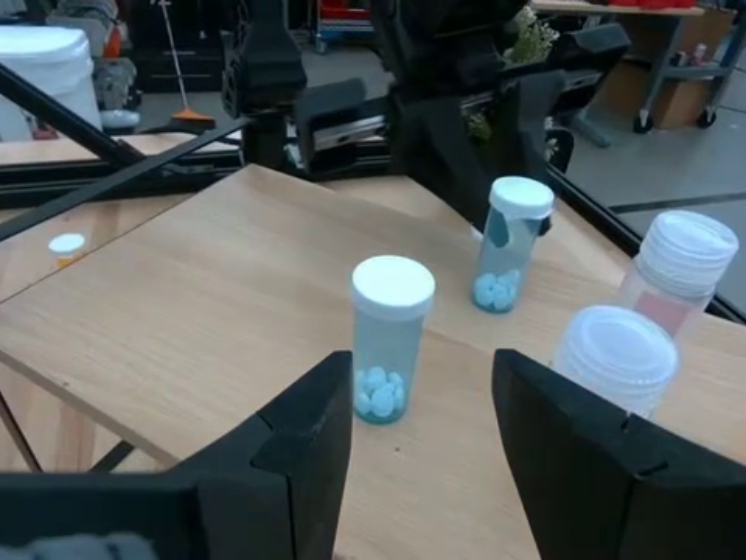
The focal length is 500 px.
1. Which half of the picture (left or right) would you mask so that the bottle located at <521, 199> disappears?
Right.
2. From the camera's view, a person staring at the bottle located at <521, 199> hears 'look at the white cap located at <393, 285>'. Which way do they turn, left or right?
Left.
